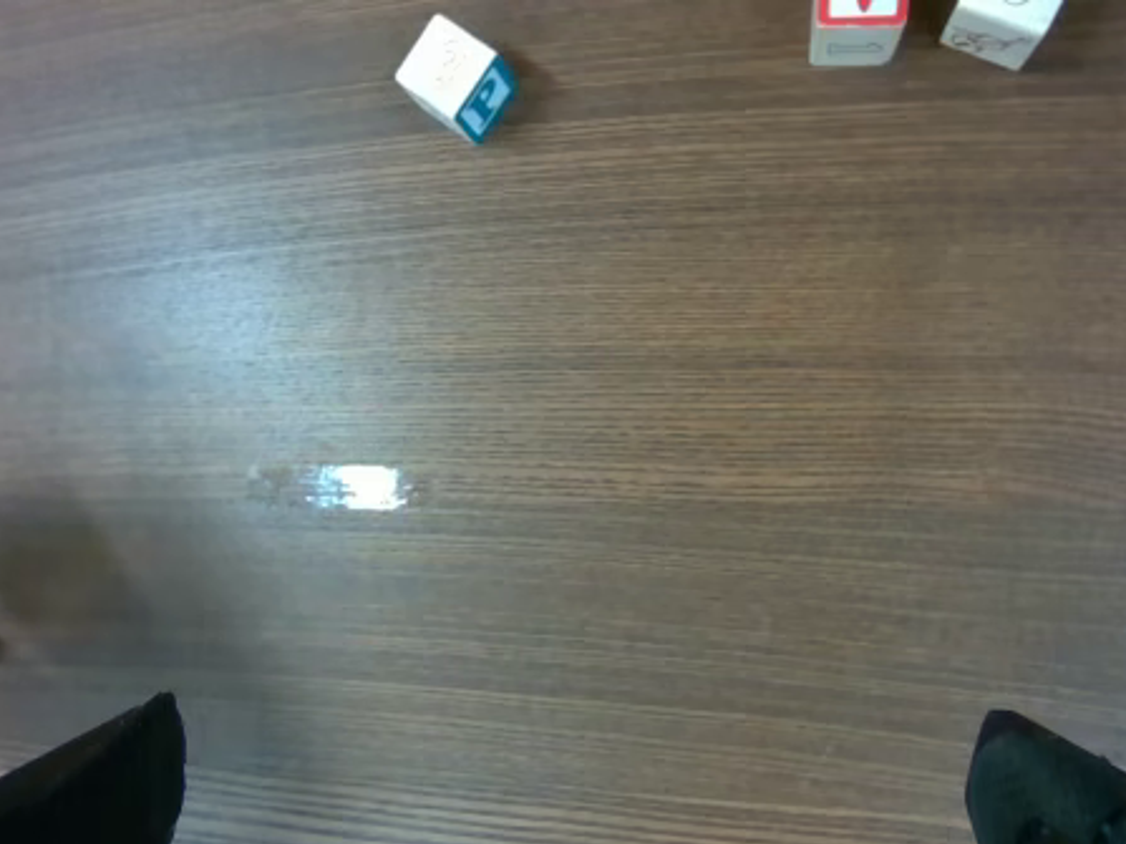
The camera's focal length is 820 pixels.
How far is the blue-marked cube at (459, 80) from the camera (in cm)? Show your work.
Real span ~ 3.9 cm
Opposite edges: (414, 49), (502, 109)
Apparent span = sqrt((502 - 414)**2 + (109 - 49)**2) = 107 px
Distance = focal length * real span / apparent span = 820 * 3.9 / 107 = 29.9 cm
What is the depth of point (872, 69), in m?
0.31
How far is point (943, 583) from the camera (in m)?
0.30
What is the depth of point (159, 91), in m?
0.37
